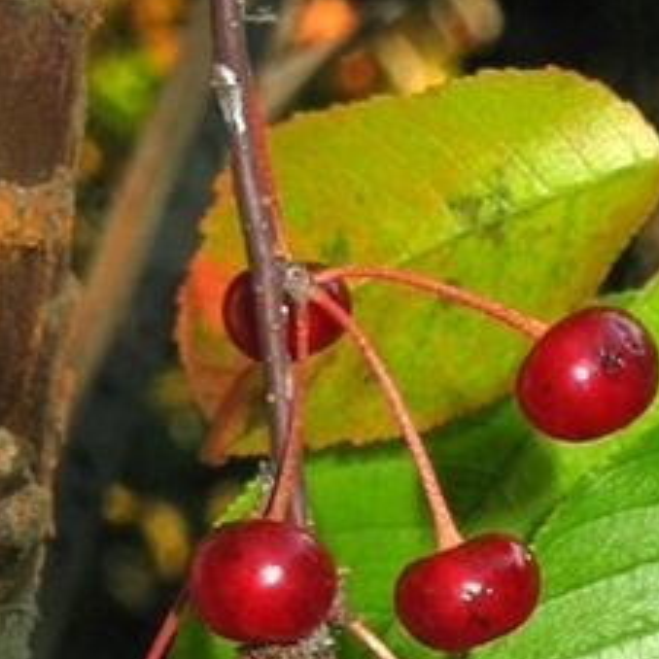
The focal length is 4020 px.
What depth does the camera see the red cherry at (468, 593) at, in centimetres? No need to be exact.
28
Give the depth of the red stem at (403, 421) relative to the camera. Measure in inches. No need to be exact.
11
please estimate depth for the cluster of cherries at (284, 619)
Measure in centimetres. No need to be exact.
27
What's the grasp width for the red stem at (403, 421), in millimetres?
1
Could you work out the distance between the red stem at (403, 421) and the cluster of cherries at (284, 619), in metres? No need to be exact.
0.02
